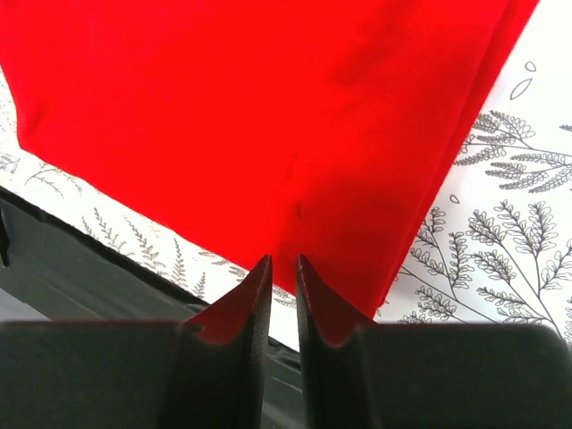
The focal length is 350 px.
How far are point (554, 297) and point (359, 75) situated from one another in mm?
113

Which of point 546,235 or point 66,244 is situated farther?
point 66,244

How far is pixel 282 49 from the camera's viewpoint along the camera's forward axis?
13.2 cm

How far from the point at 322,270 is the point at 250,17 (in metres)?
0.109

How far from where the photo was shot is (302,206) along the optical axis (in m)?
0.153

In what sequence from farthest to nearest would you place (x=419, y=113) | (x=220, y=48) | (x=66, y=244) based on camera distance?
(x=66, y=244) > (x=220, y=48) > (x=419, y=113)

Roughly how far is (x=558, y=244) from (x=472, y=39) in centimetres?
8.0

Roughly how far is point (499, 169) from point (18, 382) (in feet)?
0.468

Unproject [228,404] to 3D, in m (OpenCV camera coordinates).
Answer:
(-0.010, 0.032, 0.060)

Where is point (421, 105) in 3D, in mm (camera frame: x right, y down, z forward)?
(46, -38, 119)

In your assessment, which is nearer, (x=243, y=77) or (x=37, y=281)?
(x=243, y=77)

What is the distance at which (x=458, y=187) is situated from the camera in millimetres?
135

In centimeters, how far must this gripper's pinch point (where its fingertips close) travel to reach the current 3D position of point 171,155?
7.9

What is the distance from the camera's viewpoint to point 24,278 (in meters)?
0.343

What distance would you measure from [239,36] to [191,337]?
0.423 feet

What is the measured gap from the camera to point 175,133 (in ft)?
0.551

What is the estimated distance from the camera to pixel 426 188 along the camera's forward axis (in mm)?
129

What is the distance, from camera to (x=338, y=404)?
2.06 inches

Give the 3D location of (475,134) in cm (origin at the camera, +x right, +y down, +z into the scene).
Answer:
(6.8, -3.0, 12.5)

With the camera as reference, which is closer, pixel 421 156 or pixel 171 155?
pixel 421 156

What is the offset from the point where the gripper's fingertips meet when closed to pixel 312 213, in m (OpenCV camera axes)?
(0.013, -0.021, 0.003)

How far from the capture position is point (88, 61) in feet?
0.575

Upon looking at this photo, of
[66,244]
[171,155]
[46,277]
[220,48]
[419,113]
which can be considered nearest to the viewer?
[419,113]

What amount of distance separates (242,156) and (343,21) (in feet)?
0.222

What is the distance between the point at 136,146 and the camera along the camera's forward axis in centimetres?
18.2

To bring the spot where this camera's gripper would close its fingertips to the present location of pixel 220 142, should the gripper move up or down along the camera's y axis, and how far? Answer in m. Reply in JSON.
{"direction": "up", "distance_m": 0.054}

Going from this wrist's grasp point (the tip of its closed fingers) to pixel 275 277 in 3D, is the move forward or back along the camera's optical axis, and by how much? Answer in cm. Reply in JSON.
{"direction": "forward", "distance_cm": 2.7}
